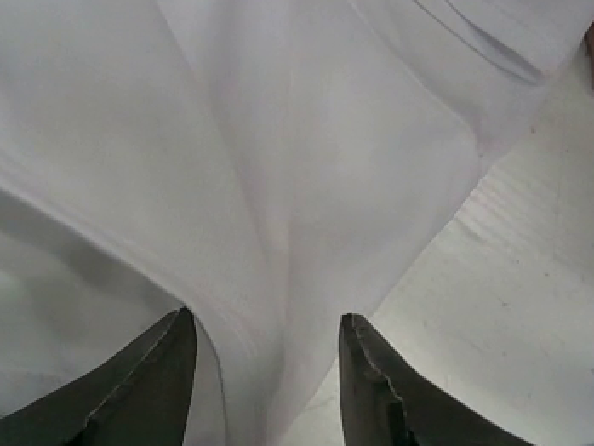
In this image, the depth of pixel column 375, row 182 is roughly 208mm.
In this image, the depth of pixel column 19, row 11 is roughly 167mm.
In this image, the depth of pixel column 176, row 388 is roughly 125mm.
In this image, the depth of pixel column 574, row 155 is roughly 228mm.
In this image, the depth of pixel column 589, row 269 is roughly 222mm.
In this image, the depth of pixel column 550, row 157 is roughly 226mm.
